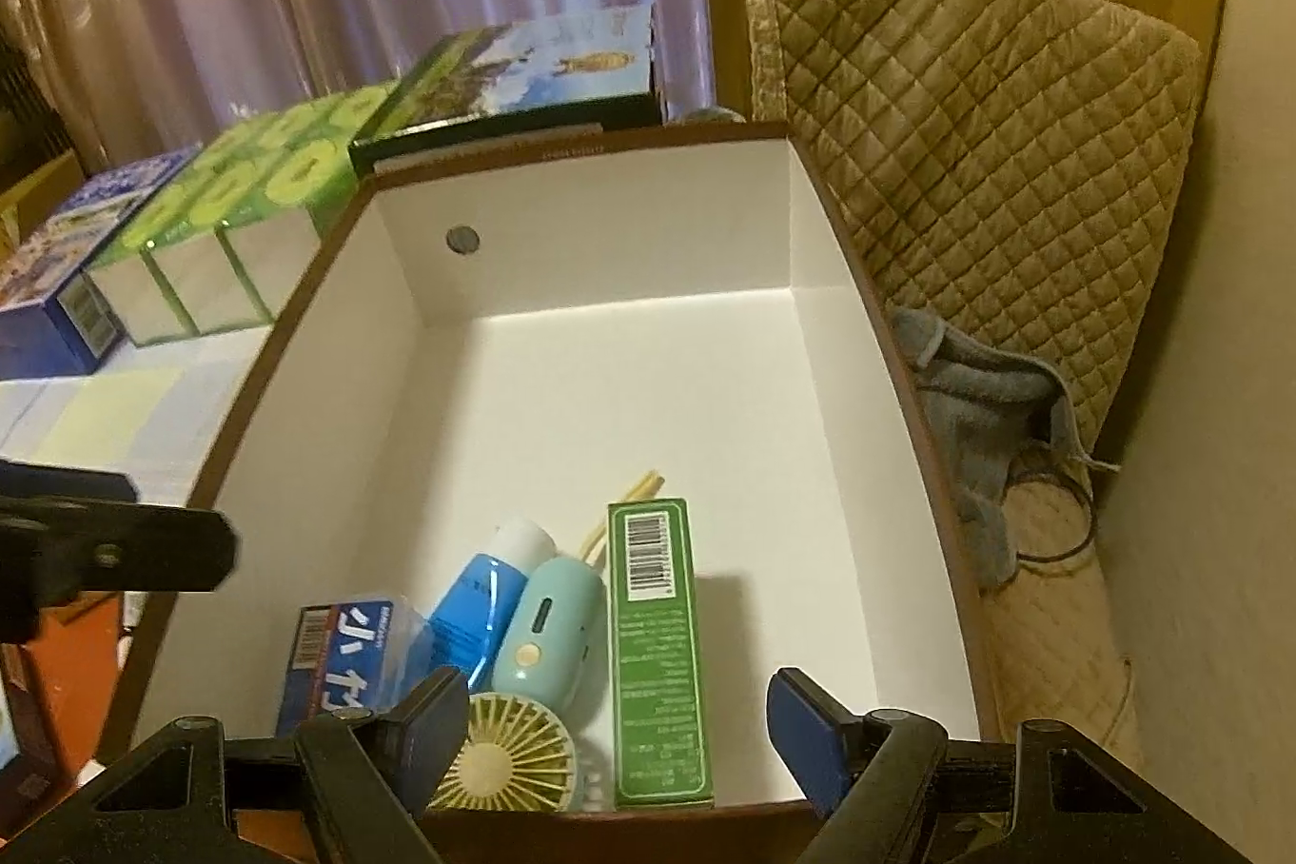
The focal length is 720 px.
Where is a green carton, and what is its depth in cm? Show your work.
Location: (657, 648)
Edge pixels: (610, 654), (699, 650)
Size in the image = sqrt((699 - 610)**2 + (654 - 650)**2) = 89 px
True size ~ 2.9 cm
Depth = focal length * true size / size in the image = 720 * 2.9 / 89 = 23.5 cm
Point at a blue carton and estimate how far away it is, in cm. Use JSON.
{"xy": [65, 277], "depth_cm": 46.2}
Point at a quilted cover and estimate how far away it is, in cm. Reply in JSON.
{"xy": [983, 158], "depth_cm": 49.5}
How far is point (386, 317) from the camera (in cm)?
38.9
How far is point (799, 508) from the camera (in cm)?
32.5
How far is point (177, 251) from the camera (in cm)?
44.0
